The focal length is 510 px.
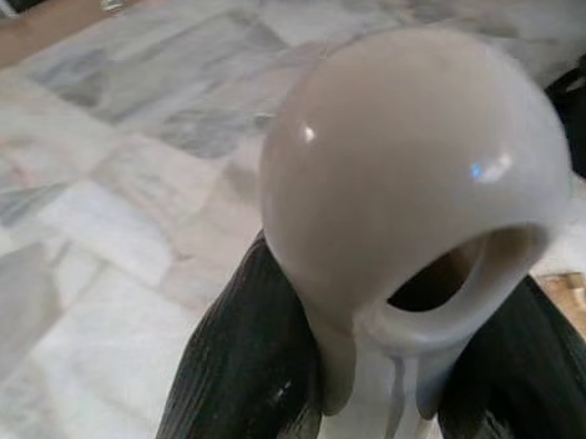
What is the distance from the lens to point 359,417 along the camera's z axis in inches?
2.98

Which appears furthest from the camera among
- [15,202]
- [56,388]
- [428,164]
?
[15,202]

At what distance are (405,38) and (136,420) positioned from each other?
0.923 meters

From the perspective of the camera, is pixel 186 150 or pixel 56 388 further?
pixel 186 150

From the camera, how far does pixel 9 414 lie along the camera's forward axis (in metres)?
0.903

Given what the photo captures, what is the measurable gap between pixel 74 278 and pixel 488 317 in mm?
1071

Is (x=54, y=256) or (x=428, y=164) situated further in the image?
(x=54, y=256)

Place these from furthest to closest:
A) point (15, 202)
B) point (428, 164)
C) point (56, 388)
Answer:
point (15, 202), point (56, 388), point (428, 164)

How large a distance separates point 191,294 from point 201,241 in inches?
4.64

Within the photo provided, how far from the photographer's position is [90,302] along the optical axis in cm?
99.4

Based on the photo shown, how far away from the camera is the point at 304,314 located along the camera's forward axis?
0.065 m

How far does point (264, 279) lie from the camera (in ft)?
0.223

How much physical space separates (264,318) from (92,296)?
3.339 ft

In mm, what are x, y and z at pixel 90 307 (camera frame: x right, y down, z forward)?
(-380, 164, 989)

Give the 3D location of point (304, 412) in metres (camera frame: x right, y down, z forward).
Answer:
(0.001, 0.024, 0.064)

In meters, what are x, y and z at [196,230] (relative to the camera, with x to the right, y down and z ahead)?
(-0.198, 0.021, 1.059)

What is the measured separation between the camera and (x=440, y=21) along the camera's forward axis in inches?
53.71

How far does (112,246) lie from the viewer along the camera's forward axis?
1.060 m

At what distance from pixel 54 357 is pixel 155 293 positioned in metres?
0.199

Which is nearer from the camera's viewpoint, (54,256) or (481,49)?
(481,49)

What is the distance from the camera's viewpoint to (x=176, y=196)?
111.5cm

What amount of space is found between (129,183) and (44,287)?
0.274 metres

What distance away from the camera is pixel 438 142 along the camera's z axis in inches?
2.25
